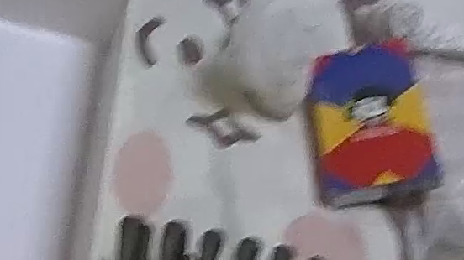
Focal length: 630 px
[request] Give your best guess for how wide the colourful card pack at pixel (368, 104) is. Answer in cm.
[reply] 6.3 cm
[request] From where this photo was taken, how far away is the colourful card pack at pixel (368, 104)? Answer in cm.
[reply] 33.3 cm
